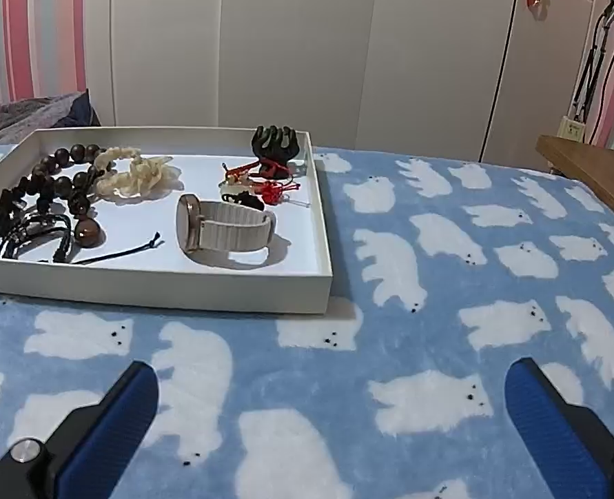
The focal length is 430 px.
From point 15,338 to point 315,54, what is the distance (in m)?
1.034

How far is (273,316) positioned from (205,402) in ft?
0.262

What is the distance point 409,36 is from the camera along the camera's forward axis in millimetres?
1031

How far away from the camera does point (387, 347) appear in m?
0.265

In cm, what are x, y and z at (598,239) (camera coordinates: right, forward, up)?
(32.1, 38.9, 0.9)

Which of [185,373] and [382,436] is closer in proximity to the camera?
[382,436]

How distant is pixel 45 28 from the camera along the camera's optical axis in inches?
55.32

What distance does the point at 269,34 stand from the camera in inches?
39.95

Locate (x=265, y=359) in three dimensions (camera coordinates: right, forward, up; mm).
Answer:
(-25, 250, -66)

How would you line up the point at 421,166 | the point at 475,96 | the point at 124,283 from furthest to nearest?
1. the point at 475,96
2. the point at 421,166
3. the point at 124,283

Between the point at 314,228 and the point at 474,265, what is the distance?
0.140m

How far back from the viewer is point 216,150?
45.4 centimetres

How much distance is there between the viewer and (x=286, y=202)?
1.292 ft

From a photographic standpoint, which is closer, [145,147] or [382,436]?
[382,436]

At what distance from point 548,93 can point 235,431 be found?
4.402ft

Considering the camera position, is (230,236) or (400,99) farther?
(400,99)

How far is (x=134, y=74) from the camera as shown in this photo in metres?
1.048

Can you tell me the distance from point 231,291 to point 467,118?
44.37 inches

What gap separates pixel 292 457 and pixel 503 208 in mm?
342

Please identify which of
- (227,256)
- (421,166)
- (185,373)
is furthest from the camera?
(421,166)

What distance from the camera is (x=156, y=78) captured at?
1.062 m

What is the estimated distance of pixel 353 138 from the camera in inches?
47.67

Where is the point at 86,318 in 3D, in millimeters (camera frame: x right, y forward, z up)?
(-150, 258, -47)
